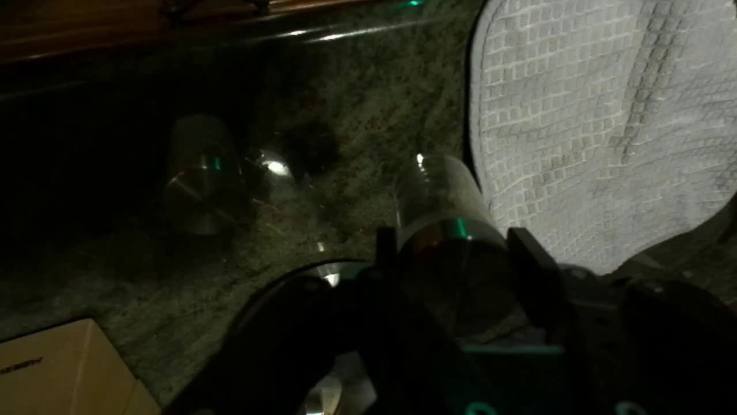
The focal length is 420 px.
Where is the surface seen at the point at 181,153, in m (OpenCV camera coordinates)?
(-0.112, -0.033, 0.249)

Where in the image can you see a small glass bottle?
(440, 192)

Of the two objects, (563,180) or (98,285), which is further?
(563,180)

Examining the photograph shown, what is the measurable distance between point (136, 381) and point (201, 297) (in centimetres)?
10.3

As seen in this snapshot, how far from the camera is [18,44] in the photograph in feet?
0.848

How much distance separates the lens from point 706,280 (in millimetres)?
733

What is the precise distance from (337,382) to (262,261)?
12.9 cm

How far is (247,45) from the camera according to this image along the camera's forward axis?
0.287 m

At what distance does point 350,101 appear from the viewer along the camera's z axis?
13.03 inches

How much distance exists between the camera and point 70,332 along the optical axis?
0.336 meters

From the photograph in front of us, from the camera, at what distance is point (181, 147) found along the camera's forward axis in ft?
0.844

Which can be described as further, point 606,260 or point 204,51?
point 606,260

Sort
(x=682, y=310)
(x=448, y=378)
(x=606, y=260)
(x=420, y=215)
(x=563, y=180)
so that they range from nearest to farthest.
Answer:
(x=448, y=378) → (x=682, y=310) → (x=420, y=215) → (x=563, y=180) → (x=606, y=260)

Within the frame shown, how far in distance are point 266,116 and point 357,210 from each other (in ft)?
0.389

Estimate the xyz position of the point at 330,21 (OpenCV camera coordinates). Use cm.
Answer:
(-2.9, -13.2, 29.9)

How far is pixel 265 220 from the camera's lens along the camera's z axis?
359 millimetres

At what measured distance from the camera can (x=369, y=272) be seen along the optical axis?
12.5 cm

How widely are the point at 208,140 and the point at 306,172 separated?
0.097m
